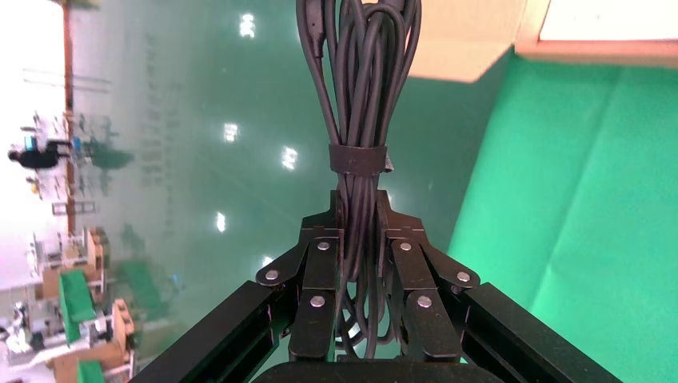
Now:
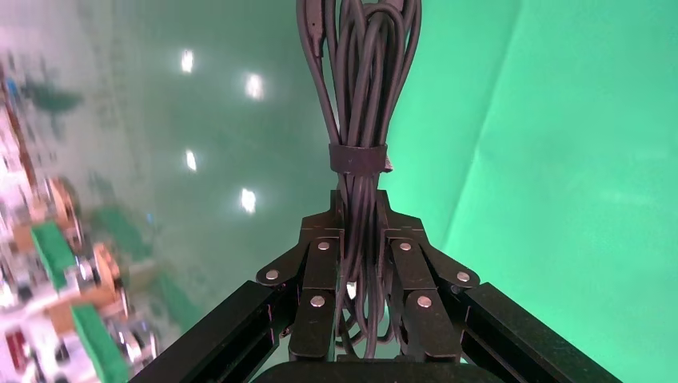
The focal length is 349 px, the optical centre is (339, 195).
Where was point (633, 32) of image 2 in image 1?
out of view
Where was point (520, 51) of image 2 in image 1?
[597, 190]
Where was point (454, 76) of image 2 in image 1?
[529, 205]
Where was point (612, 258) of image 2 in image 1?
out of view
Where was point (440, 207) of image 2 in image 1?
hidden
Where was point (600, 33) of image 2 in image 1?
out of view
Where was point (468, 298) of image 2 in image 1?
on the gripper
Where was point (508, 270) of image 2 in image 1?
out of view
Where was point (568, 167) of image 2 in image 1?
[664, 306]
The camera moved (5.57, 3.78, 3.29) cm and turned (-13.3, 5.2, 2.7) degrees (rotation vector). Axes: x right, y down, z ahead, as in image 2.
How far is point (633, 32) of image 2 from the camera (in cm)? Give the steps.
Same point in image 1: out of view, so can't triangulate
Depth by eye ~ 27.7 cm
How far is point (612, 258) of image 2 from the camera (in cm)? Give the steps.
Same point in image 1: out of view, so can't triangulate
Depth by eye ~ 33.0 cm
